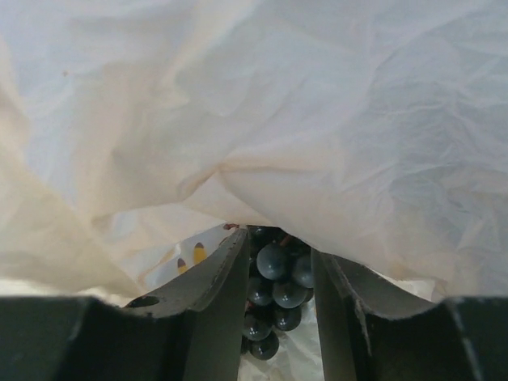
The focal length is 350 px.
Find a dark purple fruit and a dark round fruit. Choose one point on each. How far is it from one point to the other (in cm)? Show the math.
Dark purple fruit: at (285, 315), depth ≈ 18.1 cm
Dark round fruit: at (288, 291), depth ≈ 17.2 cm
Difference across the image ≈ 1.5 cm
Depth difference = 18.1 − 17.2 = 0.9 cm
Total distance = √(difference across the image² + depth difference²) = √(1.5² + 0.9²) = 1.7 cm
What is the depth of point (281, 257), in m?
0.171
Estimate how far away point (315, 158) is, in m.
0.164
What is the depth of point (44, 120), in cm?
18.4
